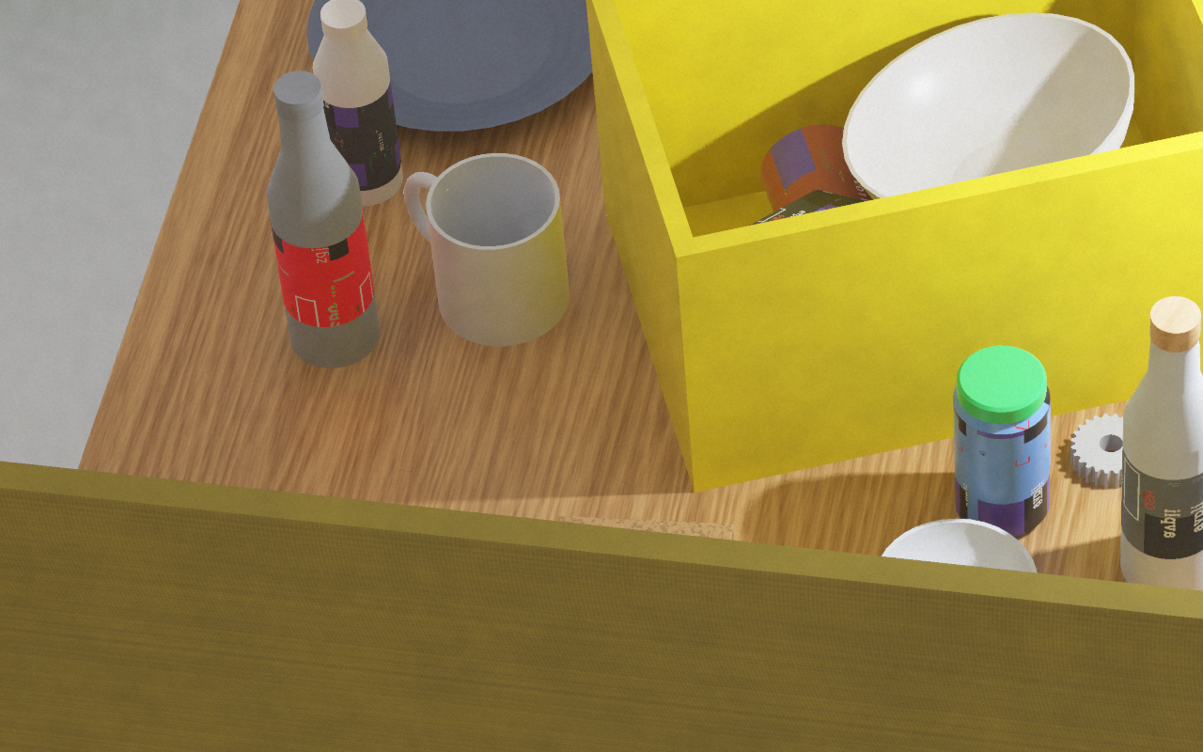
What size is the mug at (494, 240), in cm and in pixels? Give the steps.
Actual size ≈ 12.7 cm
Opposite edges: (471, 157), (523, 342)
Apparent size = √((523 − 471)² + (342 − 157)²) = 192 px
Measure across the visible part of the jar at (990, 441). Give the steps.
Actual size ≈ 5.9 cm
Opposite edges: (954, 441), (1049, 441)
Apparent size = 1049 − 954 = 95 px
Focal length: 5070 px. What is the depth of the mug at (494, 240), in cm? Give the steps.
Depth = focal length × actual size ÷ apparent size = 5070 × 12.7 ÷ 192 = 335.4 cm
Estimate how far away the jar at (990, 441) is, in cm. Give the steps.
Depth = focal length × actual size ÷ apparent size = 5070 × 5.9 ÷ 95 = 314.9 cm
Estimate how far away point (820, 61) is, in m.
3.348
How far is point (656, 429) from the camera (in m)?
3.292
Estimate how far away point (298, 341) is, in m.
3.340
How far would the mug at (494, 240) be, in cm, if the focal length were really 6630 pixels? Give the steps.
Depth = focal length × actual size ÷ apparent size = 6630 × 12.7 ÷ 192 = 438.5 cm
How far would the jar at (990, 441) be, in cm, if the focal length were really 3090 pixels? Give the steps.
Depth = focal length × actual size ÷ apparent size = 3090 × 5.9 ÷ 95 = 191.9 cm
